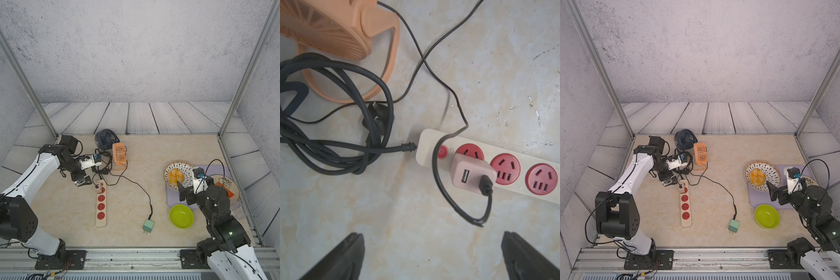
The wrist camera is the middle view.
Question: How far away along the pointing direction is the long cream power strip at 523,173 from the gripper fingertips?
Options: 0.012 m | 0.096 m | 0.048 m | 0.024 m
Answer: 0.096 m

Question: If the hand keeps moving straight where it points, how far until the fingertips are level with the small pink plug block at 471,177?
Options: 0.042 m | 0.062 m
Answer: 0.062 m

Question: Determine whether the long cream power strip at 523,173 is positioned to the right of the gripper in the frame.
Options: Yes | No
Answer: Yes

